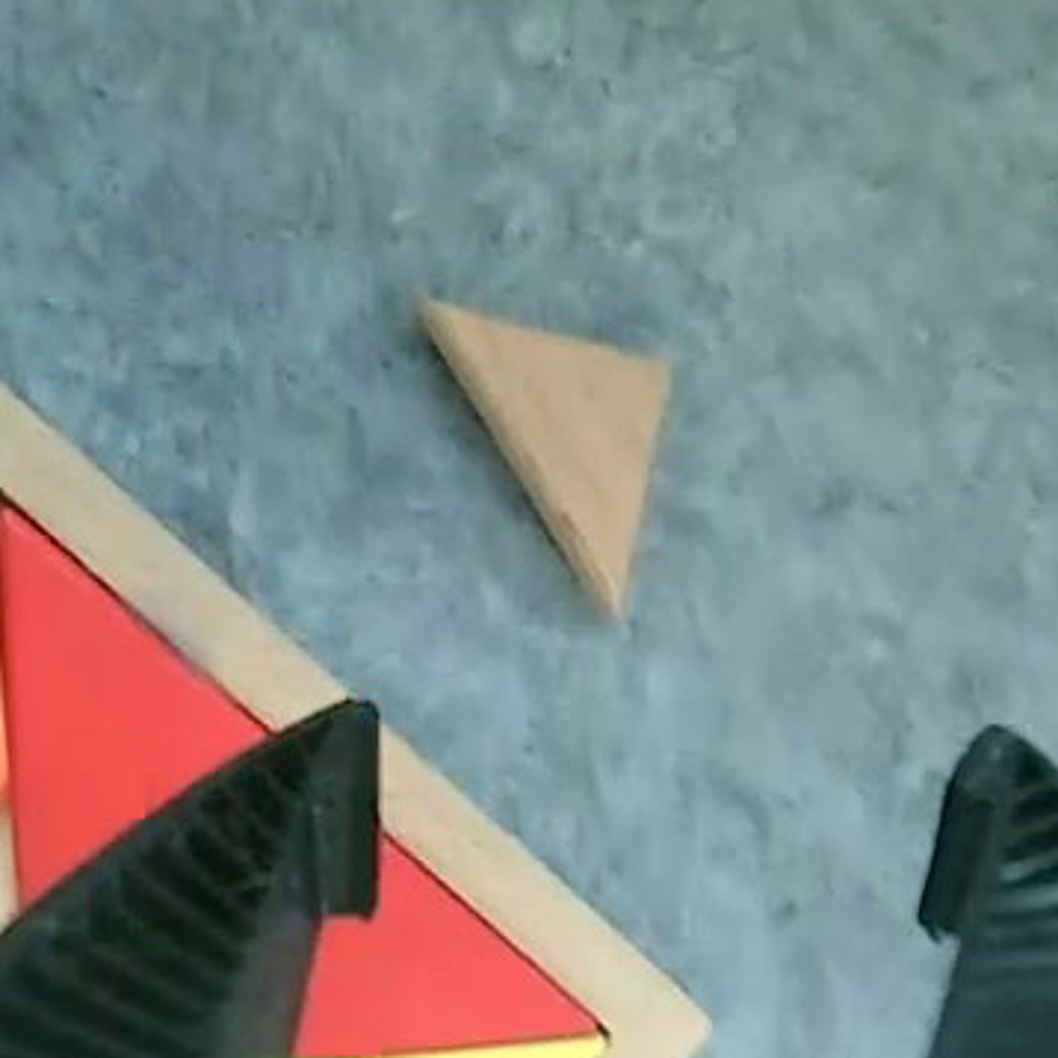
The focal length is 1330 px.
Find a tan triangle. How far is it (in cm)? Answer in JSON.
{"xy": [568, 406], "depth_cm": 17.4}
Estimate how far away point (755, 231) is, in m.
0.19
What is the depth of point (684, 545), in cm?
18.2
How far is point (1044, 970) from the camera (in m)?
0.09
